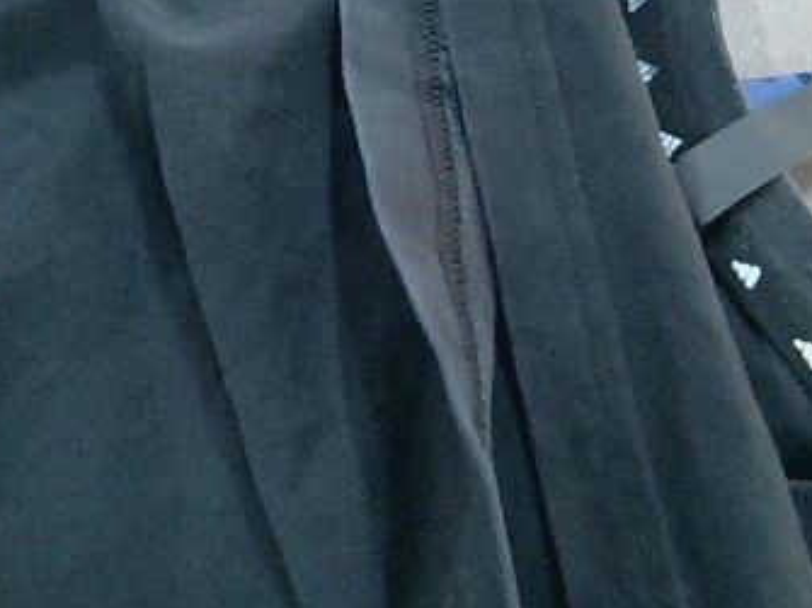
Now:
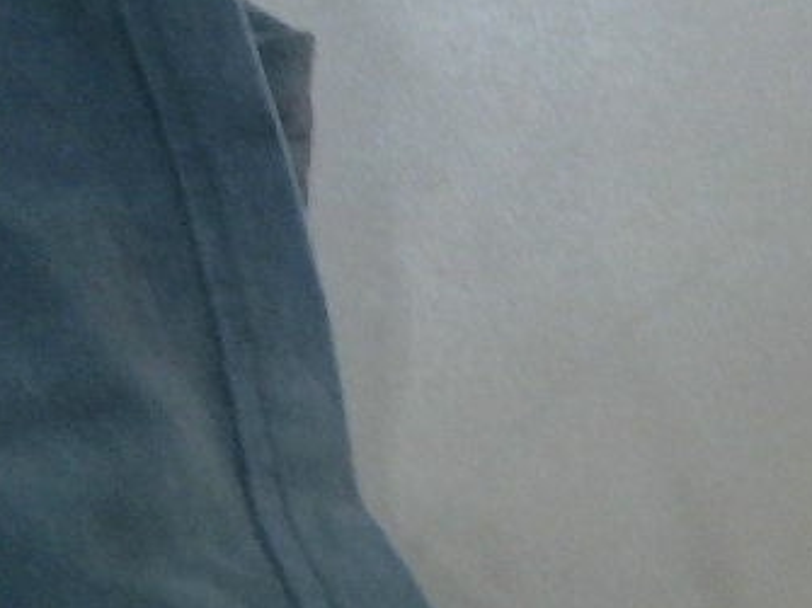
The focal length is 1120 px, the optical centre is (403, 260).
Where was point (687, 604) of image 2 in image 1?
out of view
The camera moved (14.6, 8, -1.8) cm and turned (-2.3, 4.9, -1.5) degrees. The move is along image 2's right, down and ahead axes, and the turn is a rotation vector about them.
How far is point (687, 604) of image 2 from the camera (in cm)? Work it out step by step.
Same point in image 1: out of view, so can't triangulate
Depth by eye: about 21.3 cm
